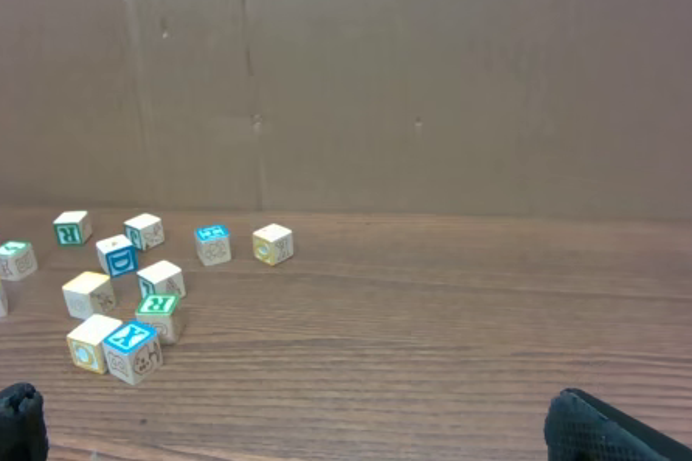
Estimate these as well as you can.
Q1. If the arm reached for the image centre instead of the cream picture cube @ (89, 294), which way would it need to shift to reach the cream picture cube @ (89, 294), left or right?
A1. left

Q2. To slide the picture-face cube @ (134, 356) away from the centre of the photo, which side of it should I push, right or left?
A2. right

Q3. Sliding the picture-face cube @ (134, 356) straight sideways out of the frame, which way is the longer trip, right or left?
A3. right

